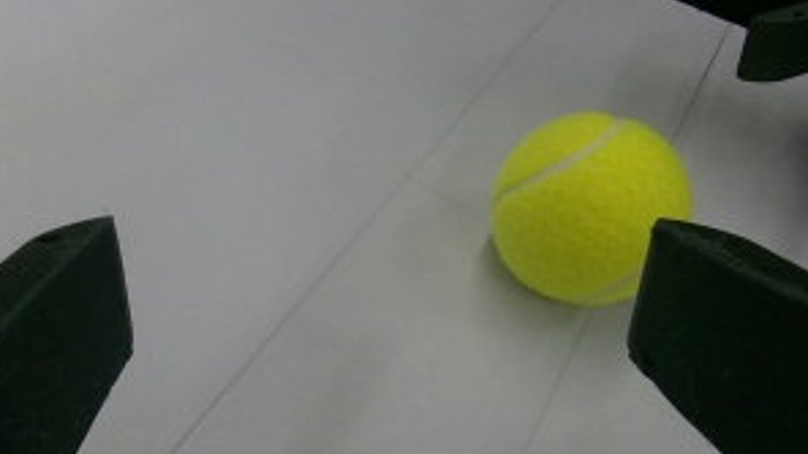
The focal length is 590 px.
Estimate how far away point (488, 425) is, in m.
0.199
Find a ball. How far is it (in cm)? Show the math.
Location: (591, 207)
Endpoints: (526, 287), (643, 123)
Span in pixels = sqrt((643 - 526)^2 + (287 - 123)^2) = 201 px
Physical span ≈ 6.6 cm
Distance = focal length * physical span / span in pixels = 590 * 6.6 / 201 = 19.4 cm
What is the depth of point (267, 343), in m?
0.202
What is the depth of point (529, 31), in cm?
33.6
